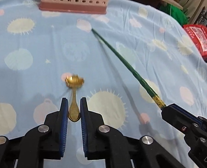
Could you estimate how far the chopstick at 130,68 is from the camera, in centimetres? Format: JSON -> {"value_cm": 24.8}
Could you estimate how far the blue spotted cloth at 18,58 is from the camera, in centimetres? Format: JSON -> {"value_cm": 19.8}
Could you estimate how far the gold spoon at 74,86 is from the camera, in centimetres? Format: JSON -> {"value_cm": 20.3}
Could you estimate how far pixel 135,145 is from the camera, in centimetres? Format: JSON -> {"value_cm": 7.9}
